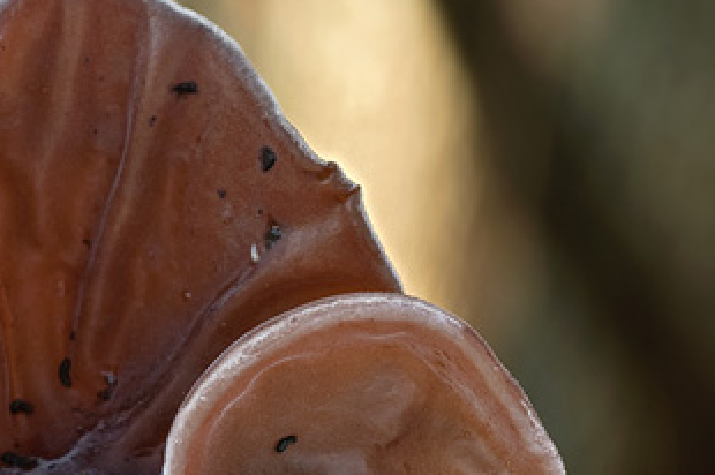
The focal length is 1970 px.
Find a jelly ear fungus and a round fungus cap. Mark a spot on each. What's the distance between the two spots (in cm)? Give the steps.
Jelly ear fungus: at (47, 305), depth ≈ 16.9 cm
Round fungus cap: at (363, 464), depth ≈ 14.9 cm
Offset in the image plane ≈ 2.9 cm
Depth offset = 16.9 − 14.9 = 2.0 cm
Straight-line distance = √(offset in the image plane² + depth offset²) = √(2.9² + 2.0²) = 3.5 cm
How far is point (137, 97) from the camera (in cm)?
16.7
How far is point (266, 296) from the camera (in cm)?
16.6
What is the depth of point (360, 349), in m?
0.143
